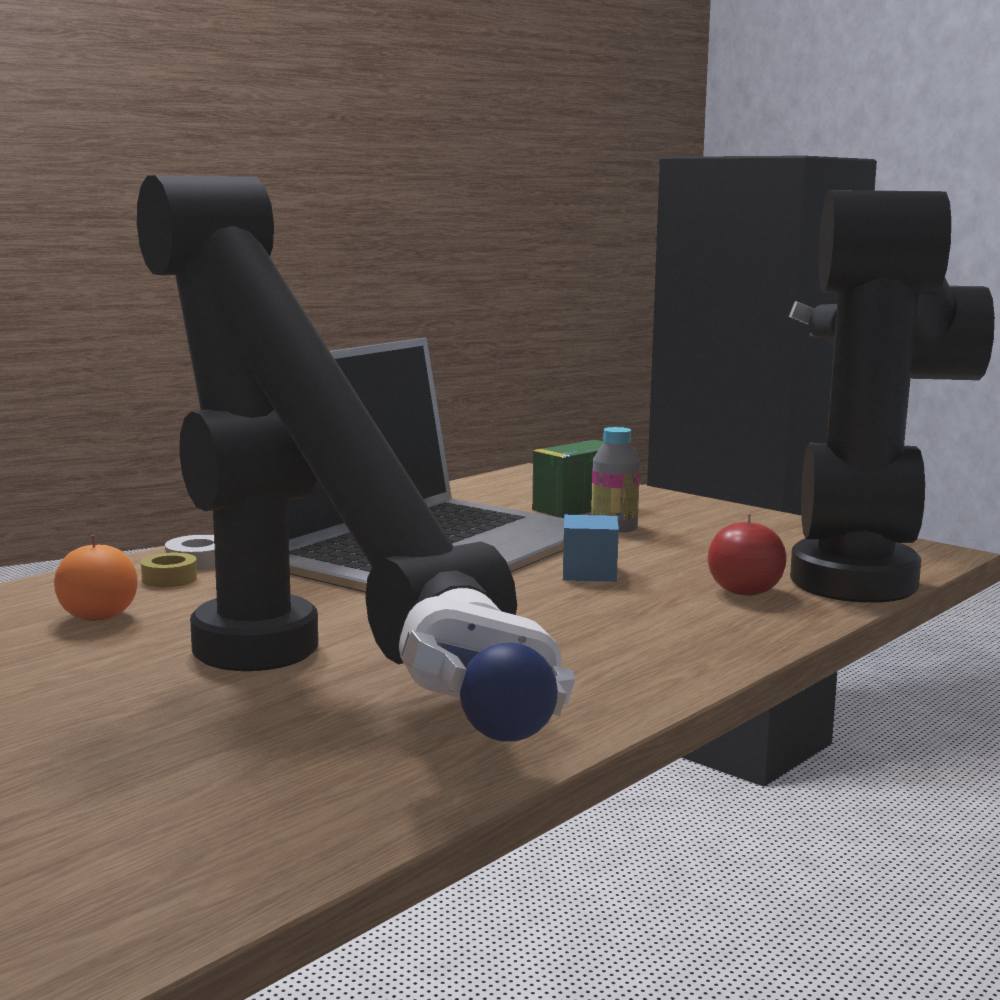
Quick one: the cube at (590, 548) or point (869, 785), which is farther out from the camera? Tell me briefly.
Farther: point (869, 785)
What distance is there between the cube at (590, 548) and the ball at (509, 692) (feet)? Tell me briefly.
~1.7 feet
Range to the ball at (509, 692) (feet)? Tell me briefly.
Approximately 2.4 feet.
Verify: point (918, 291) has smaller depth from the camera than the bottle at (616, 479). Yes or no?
Yes
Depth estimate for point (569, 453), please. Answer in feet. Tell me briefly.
That's 4.8 feet.
